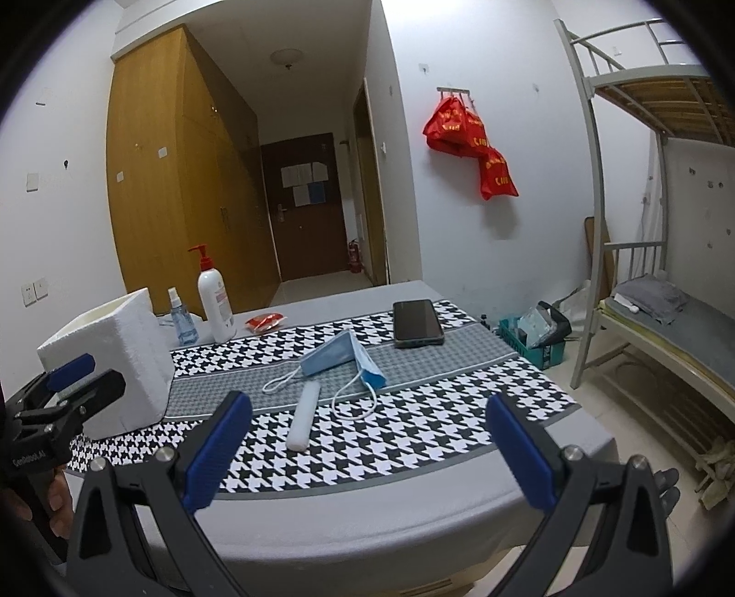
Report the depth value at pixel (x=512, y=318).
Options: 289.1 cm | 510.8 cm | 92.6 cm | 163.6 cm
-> 163.6 cm
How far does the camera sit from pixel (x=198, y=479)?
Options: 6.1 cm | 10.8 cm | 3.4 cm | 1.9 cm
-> 6.1 cm
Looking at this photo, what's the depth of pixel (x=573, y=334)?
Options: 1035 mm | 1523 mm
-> 1523 mm
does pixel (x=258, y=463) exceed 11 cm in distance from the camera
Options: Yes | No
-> Yes
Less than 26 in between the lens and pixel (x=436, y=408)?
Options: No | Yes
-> Yes
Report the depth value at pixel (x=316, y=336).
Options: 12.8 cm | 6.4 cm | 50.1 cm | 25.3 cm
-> 50.1 cm
